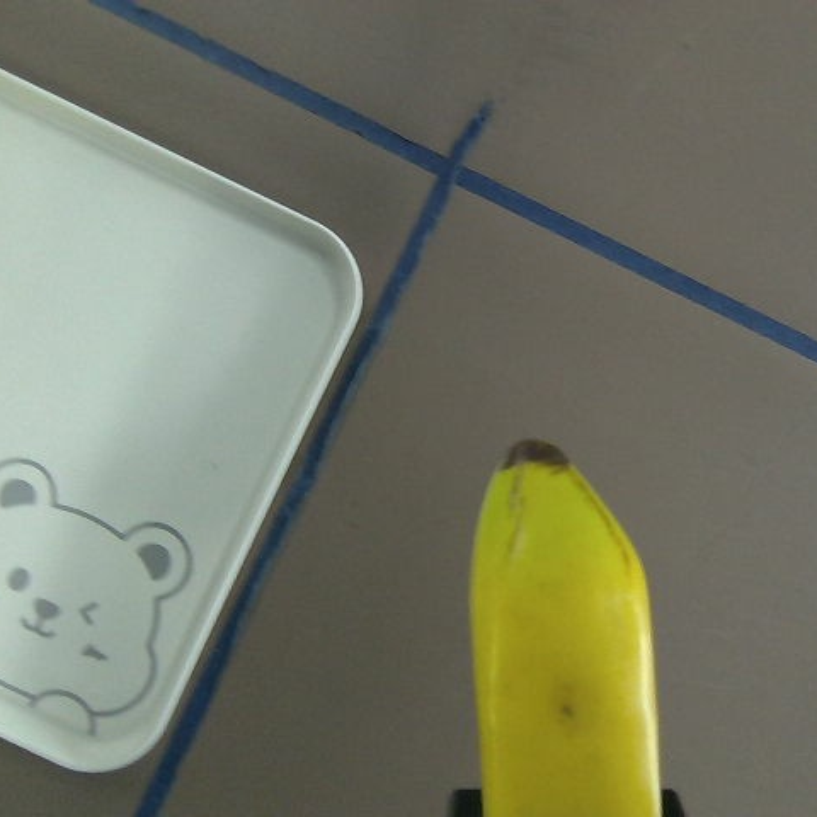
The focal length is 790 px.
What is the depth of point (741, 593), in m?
0.383
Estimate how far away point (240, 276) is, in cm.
37.4
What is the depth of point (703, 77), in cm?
39.4
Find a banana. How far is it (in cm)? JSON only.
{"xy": [571, 647], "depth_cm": 12.8}
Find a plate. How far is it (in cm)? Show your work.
Pixel: (118, 392)
Edges: (163, 150), (163, 734)
Apparent span = 734 - 150 = 584 px
Actual span: about 26.9 cm
Distance = focal length * actual span / apparent span = 790 * 26.9 / 584 = 36.4 cm
